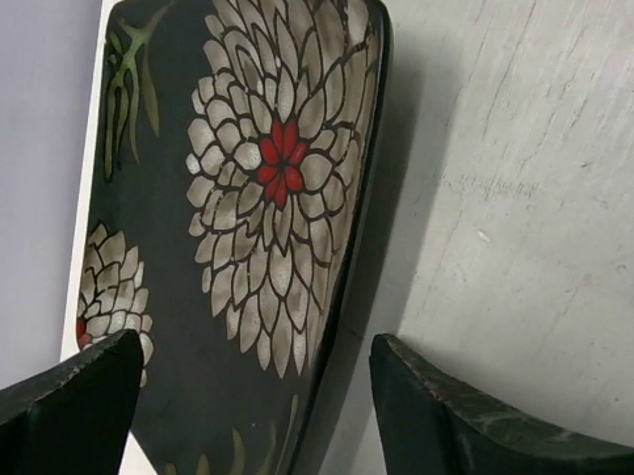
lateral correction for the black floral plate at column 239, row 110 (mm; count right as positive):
-8
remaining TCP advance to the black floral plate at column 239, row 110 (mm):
92
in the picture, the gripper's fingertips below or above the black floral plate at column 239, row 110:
below
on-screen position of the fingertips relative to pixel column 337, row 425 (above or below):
above
